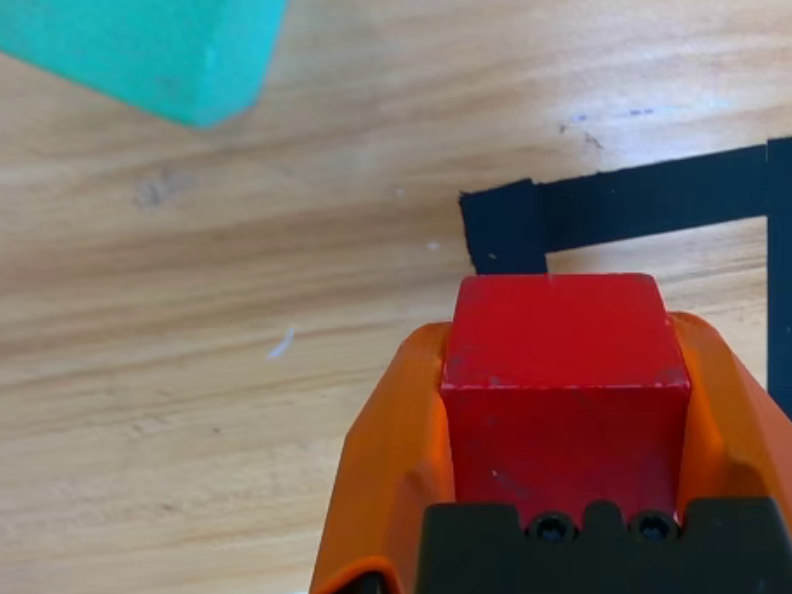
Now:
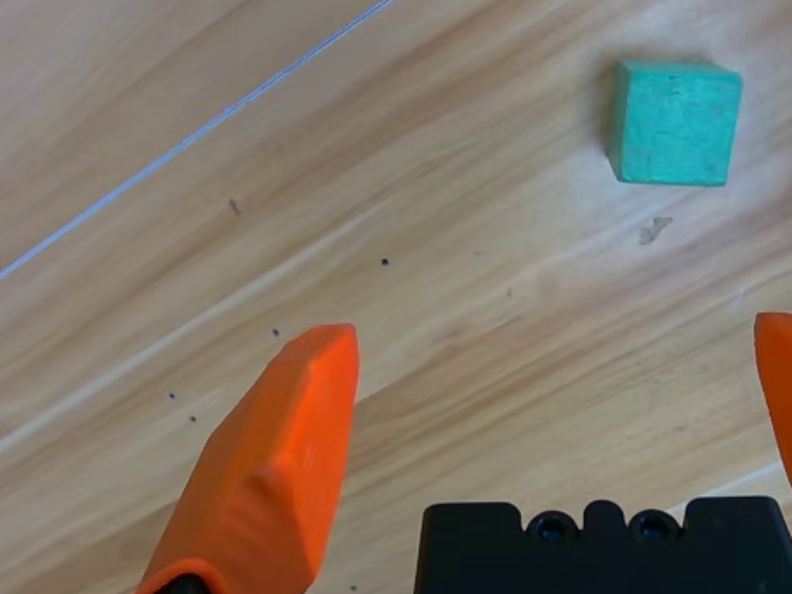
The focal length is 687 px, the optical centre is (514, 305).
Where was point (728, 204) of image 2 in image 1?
[290, 187]
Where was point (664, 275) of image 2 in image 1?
[169, 266]
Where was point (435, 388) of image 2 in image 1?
out of view
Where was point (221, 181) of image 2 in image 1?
out of view
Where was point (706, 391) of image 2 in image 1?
[214, 465]
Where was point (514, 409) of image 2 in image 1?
out of view
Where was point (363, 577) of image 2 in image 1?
out of view
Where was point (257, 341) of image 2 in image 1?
out of view
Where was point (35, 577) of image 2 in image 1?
out of view
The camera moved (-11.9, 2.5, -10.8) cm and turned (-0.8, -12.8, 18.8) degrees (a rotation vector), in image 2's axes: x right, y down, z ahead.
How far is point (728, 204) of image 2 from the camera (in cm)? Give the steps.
Same point in image 1: (290, 187)
Lens distortion: small
With the camera's turn undone = (290, 187) rotated by (0.8, 12.8, -18.8) degrees = (422, 234)
Shift in x = 422 - 728 = -306 px
Pixels from centre = 422 - 514 = -92 px
Depth = (focal length · move right - pixels from centre · move ahead) / shift = (687 · (-11.9) - (-92) · (-10.8)) / (-306) = (-8175.3 - 993.6) / (-306) = -9168.9 / (-306) = 30.0 cm
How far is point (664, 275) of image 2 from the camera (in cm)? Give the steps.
Same point in image 1: (169, 266)
Lens distortion: small
With the camera's turn undone = (169, 266) rotated by (0.8, 12.8, -18.8) degrees = (346, 341)
Shift in x = 346 - 664 = -318 px
Pixels from centre = 346 - 514 = -168 px
Depth = (focal length · move right - pixels from centre · move ahead) / shift = (687 · (-11.9) - (-168) · (-10.8)) / (-318) = (-8175.3 - 1814.4) / (-318) = -9989.7 / (-318) = 31.4 cm
